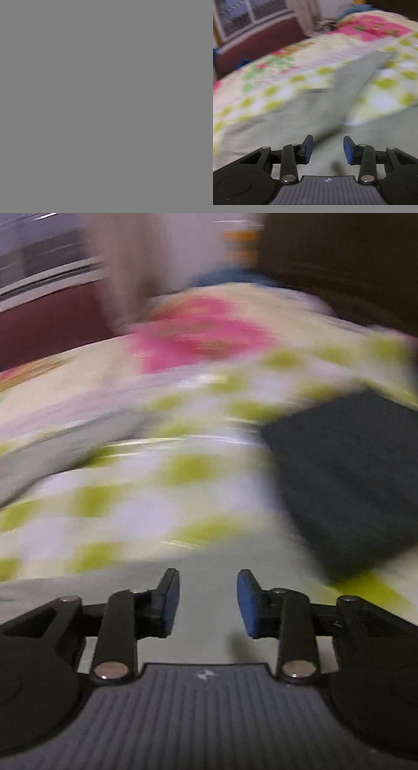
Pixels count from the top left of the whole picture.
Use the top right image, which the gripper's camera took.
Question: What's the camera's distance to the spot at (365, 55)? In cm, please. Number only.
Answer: 53.6

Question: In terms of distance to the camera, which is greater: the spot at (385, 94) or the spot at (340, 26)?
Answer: spot at (340, 26)

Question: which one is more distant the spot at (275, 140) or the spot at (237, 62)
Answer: spot at (237, 62)

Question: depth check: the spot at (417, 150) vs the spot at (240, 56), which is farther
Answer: spot at (240, 56)

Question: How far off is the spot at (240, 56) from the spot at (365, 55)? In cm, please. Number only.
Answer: 194.7

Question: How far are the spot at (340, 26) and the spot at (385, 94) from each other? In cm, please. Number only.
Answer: 100.4

